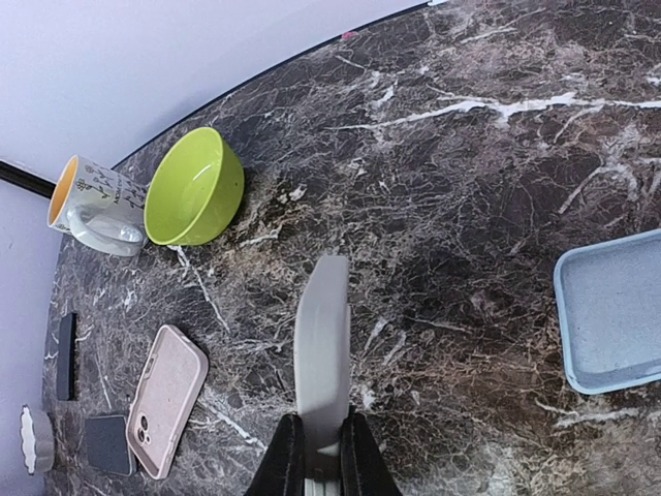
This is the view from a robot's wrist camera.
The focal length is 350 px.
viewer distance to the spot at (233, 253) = 30.2 cm.
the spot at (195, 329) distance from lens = 30.4 cm.
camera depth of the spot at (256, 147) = 33.0 cm.
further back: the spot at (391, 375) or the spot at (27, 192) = The spot at (27, 192).
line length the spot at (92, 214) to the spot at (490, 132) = 36.6 cm.
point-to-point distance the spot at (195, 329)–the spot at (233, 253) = 7.9 cm.
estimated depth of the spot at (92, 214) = 31.3 cm.
